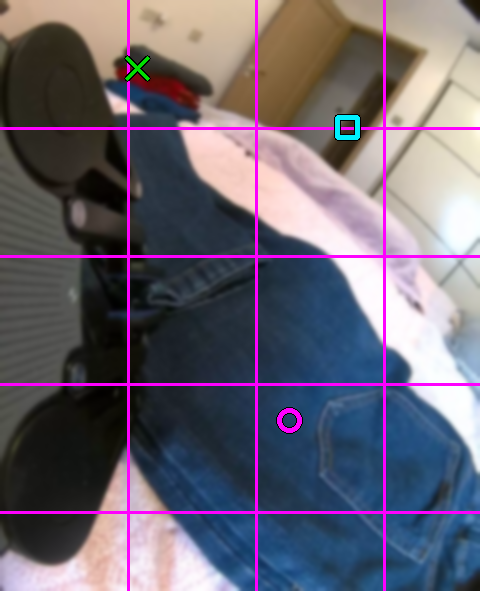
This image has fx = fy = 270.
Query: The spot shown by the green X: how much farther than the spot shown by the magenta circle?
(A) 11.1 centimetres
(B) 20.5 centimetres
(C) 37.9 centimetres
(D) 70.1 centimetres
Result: C
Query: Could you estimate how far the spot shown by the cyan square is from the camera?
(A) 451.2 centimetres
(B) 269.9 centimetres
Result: B
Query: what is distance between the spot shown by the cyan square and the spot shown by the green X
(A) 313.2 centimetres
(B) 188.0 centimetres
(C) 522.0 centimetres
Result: A
